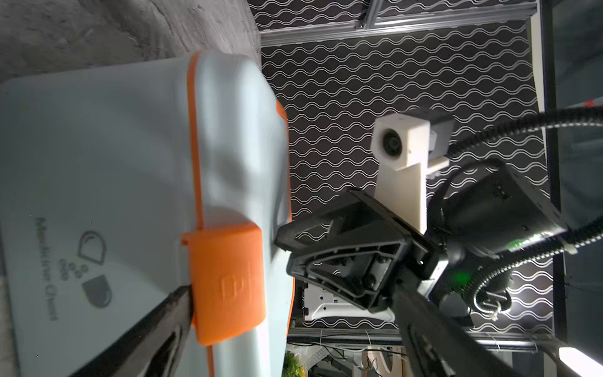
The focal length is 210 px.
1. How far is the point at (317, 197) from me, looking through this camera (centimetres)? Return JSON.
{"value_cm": 76.1}
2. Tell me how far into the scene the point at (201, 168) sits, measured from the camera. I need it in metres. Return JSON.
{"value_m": 0.108}
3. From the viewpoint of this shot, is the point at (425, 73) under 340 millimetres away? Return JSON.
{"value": false}
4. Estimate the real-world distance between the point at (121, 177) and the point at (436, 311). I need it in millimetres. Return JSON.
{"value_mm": 157}
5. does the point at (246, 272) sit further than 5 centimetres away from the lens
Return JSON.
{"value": true}
